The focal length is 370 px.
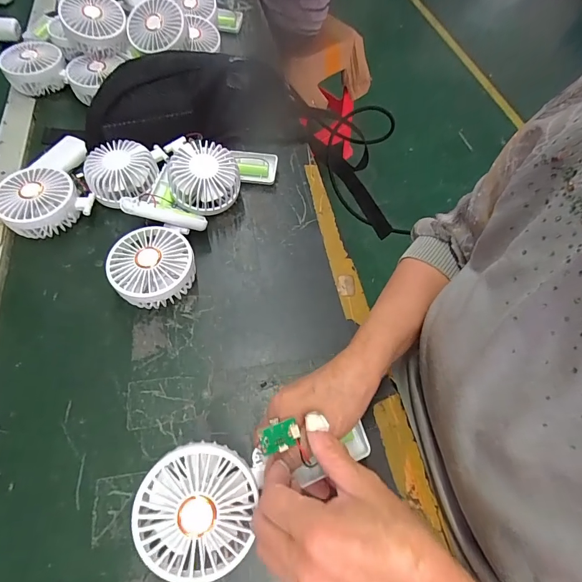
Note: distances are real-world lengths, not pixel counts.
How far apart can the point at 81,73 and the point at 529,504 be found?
2.263 ft

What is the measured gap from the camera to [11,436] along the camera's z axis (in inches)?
13.09

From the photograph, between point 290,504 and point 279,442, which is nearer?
point 290,504

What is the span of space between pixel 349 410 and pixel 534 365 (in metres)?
0.127

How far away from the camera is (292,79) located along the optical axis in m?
1.117

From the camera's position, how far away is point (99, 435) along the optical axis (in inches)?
13.27

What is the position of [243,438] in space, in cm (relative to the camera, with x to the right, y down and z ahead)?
(-4.5, 13.6, 34.3)

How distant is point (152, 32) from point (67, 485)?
57.8 cm

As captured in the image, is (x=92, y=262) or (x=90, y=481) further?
(x=92, y=262)

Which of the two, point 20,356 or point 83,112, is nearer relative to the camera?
point 20,356

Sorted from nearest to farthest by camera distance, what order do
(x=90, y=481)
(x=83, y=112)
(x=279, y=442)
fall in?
(x=279, y=442) → (x=90, y=481) → (x=83, y=112)

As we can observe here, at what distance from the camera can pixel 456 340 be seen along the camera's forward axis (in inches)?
11.22

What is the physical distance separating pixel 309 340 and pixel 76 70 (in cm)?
51.0

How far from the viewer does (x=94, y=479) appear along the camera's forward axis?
319 mm

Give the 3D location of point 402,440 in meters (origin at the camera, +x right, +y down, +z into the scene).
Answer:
(0.101, 0.137, 0.344)

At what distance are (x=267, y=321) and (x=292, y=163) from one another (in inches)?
9.50

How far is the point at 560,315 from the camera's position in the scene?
8.76 inches

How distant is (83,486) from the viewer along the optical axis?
315 millimetres

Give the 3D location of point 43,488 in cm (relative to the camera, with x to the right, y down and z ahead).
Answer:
(-21.2, 16.9, 31.3)

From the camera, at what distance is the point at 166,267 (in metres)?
0.381

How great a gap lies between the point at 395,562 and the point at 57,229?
0.461 meters

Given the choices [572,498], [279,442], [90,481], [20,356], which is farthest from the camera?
[20,356]

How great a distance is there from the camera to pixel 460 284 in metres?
0.316
